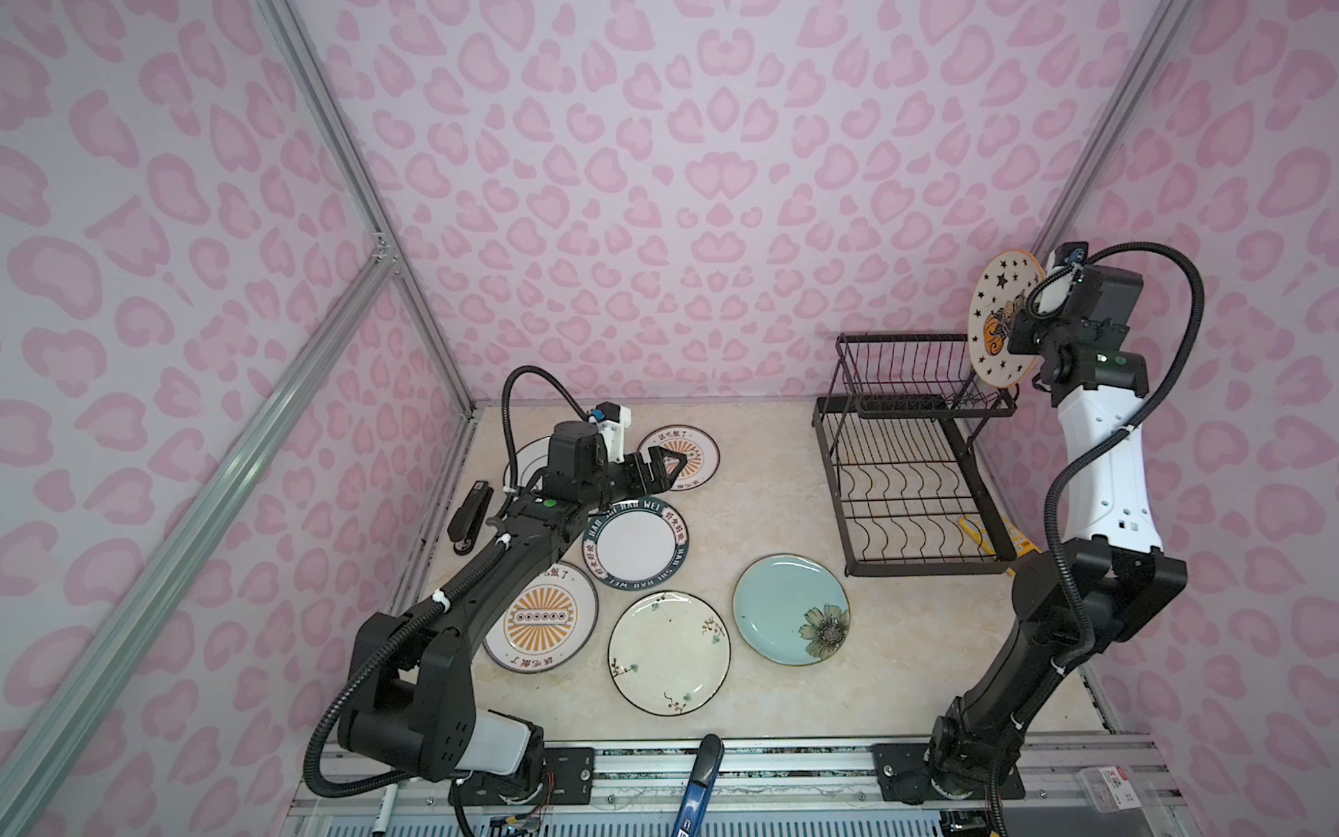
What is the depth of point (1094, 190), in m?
0.860
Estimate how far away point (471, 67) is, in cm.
76.8
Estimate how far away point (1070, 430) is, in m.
0.568
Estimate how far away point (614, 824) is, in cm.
71.5
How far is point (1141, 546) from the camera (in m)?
0.476
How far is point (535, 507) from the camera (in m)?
0.625
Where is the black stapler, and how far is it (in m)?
(480, 495), 1.038 m
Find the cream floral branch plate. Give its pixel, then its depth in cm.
(669, 653), 85.5 cm
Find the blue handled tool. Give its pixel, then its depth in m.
(691, 813), 0.686 m
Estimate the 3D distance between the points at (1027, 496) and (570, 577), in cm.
92.1
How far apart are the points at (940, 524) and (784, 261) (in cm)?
58.3
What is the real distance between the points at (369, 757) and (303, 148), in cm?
82.2
